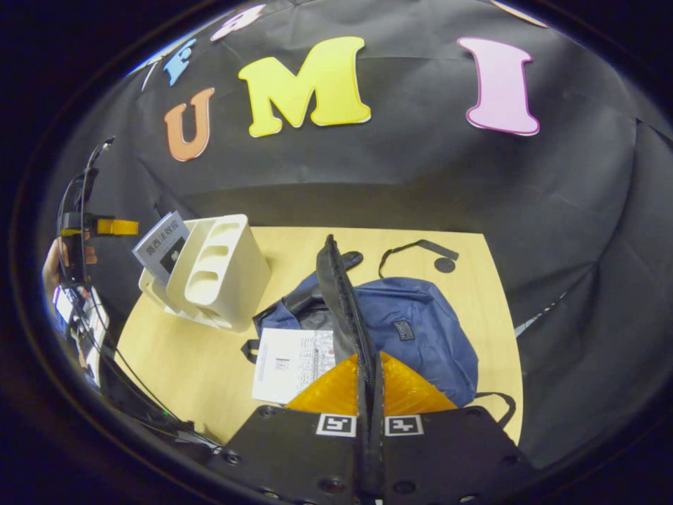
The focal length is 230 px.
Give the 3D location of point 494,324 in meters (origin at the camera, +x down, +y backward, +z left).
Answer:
(0.173, -0.364, -0.325)

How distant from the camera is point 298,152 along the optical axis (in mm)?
569

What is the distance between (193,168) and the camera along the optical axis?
682 millimetres

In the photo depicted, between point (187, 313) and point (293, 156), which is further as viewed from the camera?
point (293, 156)

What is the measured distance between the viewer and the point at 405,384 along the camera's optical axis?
0.301 ft

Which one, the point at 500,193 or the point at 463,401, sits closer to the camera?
the point at 463,401

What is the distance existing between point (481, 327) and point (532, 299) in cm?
46.9

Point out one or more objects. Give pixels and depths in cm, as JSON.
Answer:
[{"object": "blue schoolbag", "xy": [415, 330], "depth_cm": 37.3}, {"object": "white book", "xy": [292, 354], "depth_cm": 35.0}, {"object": "bookshelf", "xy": [214, 271], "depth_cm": 42.1}]

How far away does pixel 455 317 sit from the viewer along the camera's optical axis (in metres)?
0.359

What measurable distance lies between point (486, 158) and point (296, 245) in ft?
1.951

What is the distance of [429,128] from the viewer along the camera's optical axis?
0.395 metres

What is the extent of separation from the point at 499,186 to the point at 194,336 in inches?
34.89

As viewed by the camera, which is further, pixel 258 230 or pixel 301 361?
pixel 258 230

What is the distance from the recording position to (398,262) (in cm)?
56.5

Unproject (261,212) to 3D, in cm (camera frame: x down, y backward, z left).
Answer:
(-16.1, -76.1, 27.2)

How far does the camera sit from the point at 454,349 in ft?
1.015

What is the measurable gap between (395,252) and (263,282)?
36.7 cm

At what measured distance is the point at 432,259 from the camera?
55.1 centimetres
